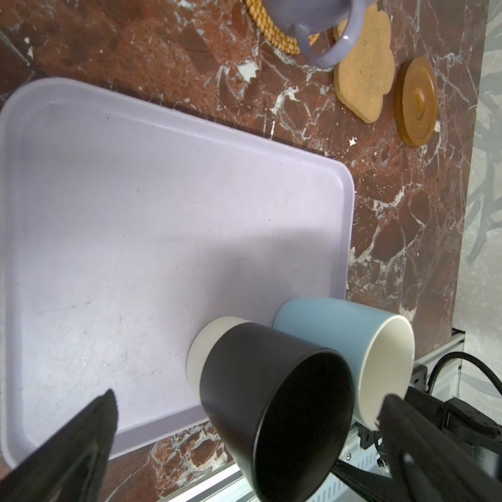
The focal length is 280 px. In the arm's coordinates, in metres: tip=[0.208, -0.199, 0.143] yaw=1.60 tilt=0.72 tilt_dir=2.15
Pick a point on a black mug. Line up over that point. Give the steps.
Black mug: pixel (272, 384)
Where the gripper would land: (130, 308)
Error right in the image ~ 0.043 m
Error up in the image ~ -0.022 m
Image right, in the arm's axes = (cos(yaw), sin(yaw)) = (cos(1.60), sin(1.60)) = (-0.029, 1.000)
Image up, in the arm's axes = (-sin(yaw), cos(yaw)) = (-1.000, -0.029)
Move = error right * image right + error up * image up = 0.043 * (-0.029, 1.000) + (-0.022) * (-1.000, -0.029) = (0.021, 0.044) m
Target = tip + move = (0.208, -0.199) + (0.021, 0.044) = (0.229, -0.155) m
Length of the move = sqrt(0.021**2 + 0.044**2) = 0.049 m
Lined up already (within 0.02 m)? 0.049 >= 0.02, so no
